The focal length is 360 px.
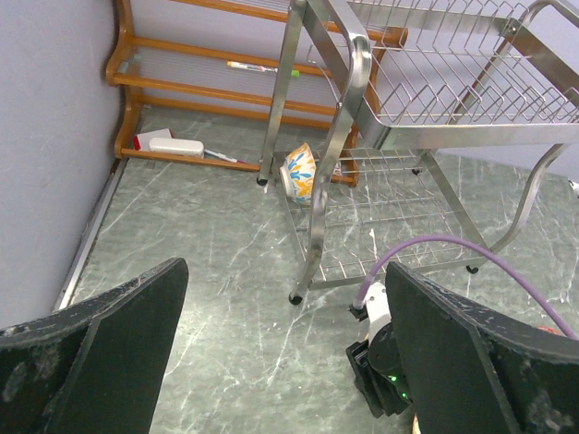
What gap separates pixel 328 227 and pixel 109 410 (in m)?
0.655

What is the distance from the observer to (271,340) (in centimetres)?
57.1

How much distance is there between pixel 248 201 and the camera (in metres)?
0.720

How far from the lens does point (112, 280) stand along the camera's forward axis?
574 mm

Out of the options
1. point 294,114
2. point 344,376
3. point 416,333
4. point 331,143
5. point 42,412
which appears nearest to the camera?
point 42,412

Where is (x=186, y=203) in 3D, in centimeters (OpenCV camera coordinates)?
(-19.5, -2.5, 68.8)

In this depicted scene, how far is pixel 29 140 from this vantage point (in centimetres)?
43.6

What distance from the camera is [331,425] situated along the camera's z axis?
51.7 cm

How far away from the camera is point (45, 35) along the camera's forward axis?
438 mm

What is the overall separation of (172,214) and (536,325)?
2.377 feet

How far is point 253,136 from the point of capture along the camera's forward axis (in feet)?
2.723

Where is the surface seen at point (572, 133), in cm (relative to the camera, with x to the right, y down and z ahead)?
(33.7, -10.0, 42.8)

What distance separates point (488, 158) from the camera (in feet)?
3.148

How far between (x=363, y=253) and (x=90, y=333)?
2.168ft

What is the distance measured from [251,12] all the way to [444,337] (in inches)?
24.11

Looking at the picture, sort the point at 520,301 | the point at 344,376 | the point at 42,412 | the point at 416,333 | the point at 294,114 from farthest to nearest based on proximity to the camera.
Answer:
1. the point at 294,114
2. the point at 520,301
3. the point at 344,376
4. the point at 416,333
5. the point at 42,412

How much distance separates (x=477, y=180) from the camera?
0.909m

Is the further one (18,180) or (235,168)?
(235,168)

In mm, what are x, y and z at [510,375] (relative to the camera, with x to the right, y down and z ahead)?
(45, 32, 72)

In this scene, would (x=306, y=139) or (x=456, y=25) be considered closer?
(x=456, y=25)

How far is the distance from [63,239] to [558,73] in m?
0.786

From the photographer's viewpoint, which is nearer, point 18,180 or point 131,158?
point 18,180

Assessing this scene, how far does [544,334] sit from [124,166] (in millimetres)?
748
